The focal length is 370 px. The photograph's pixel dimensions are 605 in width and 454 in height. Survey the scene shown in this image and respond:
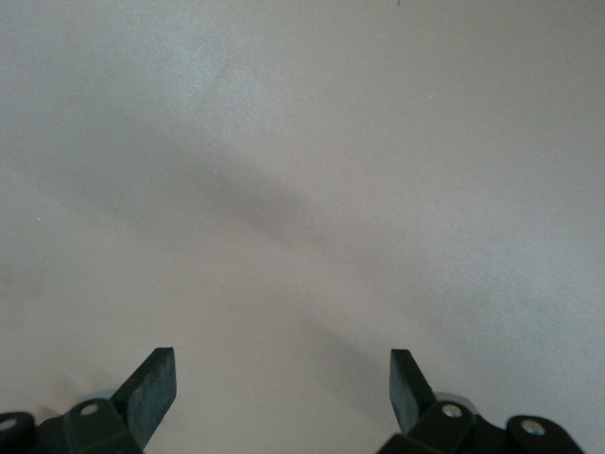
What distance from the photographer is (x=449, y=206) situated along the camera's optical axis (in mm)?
260

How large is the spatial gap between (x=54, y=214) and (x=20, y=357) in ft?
0.43

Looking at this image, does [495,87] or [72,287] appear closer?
[495,87]

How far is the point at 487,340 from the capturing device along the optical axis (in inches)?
10.71

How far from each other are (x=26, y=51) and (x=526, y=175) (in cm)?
37.4

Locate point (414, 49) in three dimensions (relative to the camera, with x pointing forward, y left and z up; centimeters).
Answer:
(24.6, -7.4, 12.2)

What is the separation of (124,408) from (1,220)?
274 mm

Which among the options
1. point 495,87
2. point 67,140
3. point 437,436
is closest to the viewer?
point 437,436

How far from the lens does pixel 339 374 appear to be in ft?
0.94

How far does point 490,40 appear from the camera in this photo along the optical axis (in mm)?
240

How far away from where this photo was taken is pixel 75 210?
289 millimetres

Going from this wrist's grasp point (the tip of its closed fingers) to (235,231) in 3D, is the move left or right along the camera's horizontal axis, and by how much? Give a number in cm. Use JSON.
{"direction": "left", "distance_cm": 4.2}

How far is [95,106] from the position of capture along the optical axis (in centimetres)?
27.4

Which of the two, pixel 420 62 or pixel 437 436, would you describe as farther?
pixel 420 62

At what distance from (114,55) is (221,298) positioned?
19.8 cm

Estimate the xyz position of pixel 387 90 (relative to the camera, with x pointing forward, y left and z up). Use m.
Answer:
(0.252, -0.056, 0.097)

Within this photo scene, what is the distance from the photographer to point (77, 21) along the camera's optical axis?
26.5 centimetres

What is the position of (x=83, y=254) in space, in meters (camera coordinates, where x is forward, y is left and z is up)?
(0.294, 0.179, -0.019)

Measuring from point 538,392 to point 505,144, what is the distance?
18.7 centimetres

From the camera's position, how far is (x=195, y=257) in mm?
285

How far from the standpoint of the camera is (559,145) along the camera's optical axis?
0.25m

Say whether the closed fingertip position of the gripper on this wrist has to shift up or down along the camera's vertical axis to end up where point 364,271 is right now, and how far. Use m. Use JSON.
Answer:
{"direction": "up", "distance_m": 0.032}

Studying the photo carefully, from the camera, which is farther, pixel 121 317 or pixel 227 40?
pixel 121 317

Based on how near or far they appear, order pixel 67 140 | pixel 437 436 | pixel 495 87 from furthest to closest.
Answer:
pixel 67 140
pixel 495 87
pixel 437 436

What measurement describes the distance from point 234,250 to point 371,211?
0.11m

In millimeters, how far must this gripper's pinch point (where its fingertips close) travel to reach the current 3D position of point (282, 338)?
126

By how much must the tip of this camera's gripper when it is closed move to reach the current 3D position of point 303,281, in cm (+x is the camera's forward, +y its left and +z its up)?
(11.5, -0.9, 2.4)
